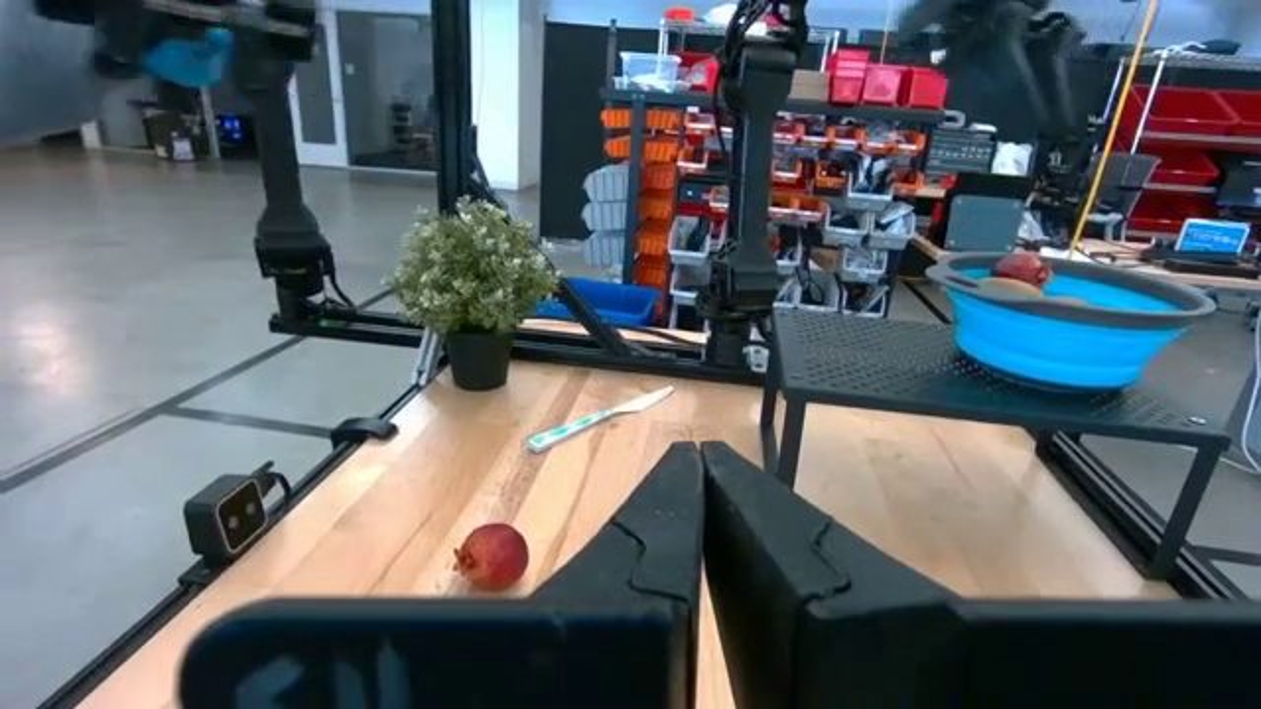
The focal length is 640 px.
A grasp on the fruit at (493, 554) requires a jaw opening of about 1.8 inches.
